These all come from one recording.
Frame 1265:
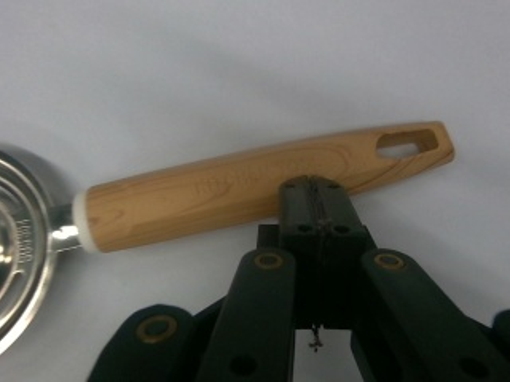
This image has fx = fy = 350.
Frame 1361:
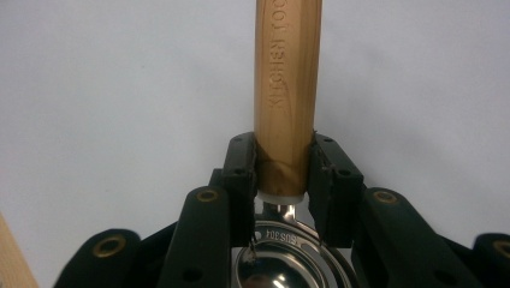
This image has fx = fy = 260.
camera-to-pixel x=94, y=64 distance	201 mm.
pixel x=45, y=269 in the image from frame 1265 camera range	147 mm.
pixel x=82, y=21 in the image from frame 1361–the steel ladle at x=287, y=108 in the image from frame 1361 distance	222 mm.
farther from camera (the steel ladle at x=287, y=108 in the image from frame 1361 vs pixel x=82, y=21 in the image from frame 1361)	Pixel x=82, y=21 in the image from frame 1361.
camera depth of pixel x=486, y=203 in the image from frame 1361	141 mm.
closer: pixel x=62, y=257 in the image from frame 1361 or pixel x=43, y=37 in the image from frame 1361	Pixel x=62, y=257 in the image from frame 1361.
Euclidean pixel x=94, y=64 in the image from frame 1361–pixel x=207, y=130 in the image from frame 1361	111 mm.
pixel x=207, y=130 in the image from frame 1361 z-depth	172 mm.
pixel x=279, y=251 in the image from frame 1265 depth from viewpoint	80 mm.
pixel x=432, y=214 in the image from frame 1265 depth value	170 mm.
